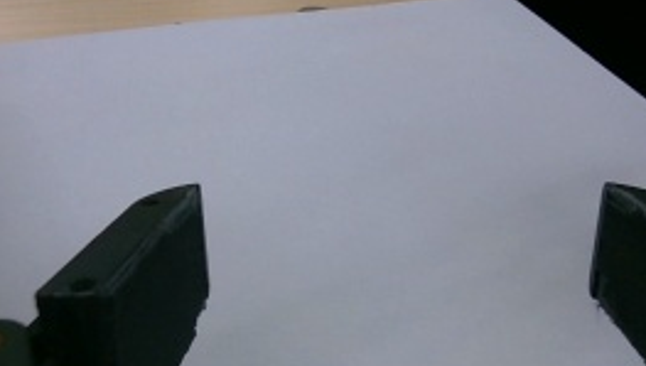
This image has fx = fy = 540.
Input: Work out how far pixel column 534, row 210 is from the camera's viewpoint.
Output: 36.9 centimetres
Input: Work out how far pixel column 126, row 266 is from pixel column 423, row 119.
Output: 36.6 centimetres
Input: From where this photo was taken, how far away is pixel column 11, row 264?
Output: 26.4 centimetres
Input: What's the distance to pixel column 536, row 259 from the camera position?
Output: 33.7 centimetres
